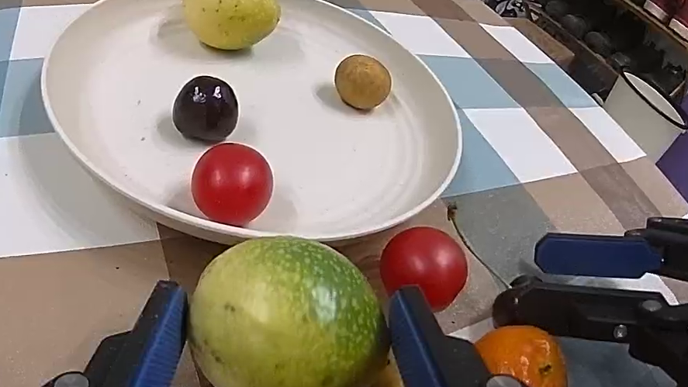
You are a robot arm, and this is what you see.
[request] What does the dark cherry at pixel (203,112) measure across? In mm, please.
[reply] 27 mm
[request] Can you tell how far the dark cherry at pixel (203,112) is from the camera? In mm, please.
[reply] 191 mm
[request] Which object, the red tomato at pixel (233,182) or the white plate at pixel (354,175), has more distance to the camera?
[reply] the white plate
